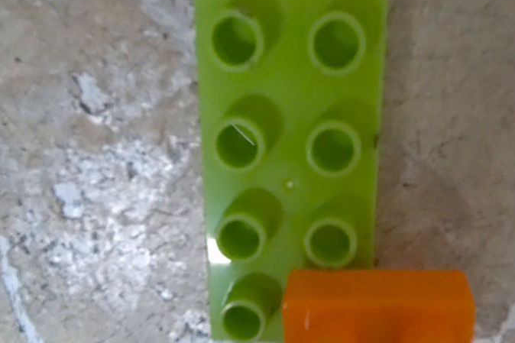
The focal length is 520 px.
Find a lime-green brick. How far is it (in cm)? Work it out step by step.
Pixel: (292, 46)
Opposite edges: (203, 163), (377, 163)
Span in the image = 377 − 203 = 174 px
Physical span ≈ 3.1 cm
Depth = focal length × physical span / span in the image = 520 × 3.1 / 174 = 9.3 cm
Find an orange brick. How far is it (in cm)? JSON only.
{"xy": [378, 328], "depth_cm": 8.6}
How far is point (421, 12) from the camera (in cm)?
9.2
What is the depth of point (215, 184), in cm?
9.3
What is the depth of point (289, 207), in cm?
9.3
